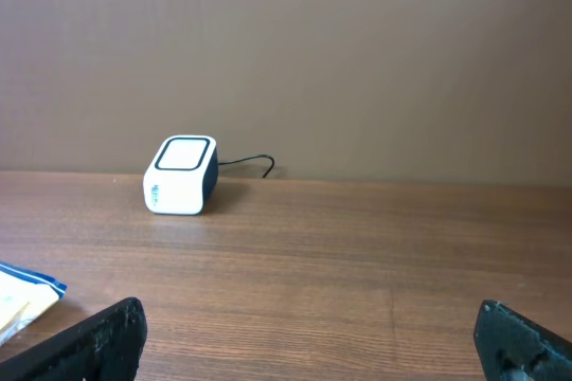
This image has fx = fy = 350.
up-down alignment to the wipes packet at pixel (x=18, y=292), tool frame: 0.146 m down.
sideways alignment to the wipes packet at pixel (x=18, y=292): 0.270 m left.
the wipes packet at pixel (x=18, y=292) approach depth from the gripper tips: 0.172 m.
